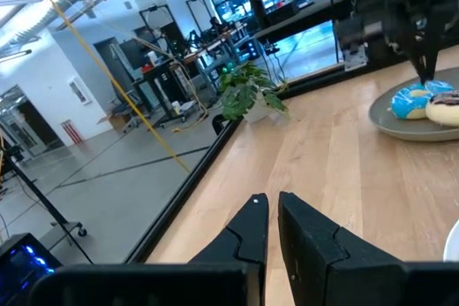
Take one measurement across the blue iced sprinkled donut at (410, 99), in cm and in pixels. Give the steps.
Physical span ≈ 7.5 cm
Opposite edges: (398, 118), (435, 80)
Span in pixels = sqrt((435 - 398)^2 + (118 - 80)^2) = 53 px
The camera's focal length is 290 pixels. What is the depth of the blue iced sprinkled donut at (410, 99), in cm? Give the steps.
Depth = focal length * physical span / span in pixels = 290 * 7.5 / 53 = 41.0 cm
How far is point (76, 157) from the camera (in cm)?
471.4
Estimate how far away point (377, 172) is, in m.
0.36
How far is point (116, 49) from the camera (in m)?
4.61
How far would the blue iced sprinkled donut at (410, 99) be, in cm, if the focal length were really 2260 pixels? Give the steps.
Depth = focal length * physical span / span in pixels = 2260 * 7.5 / 53 = 319.8 cm
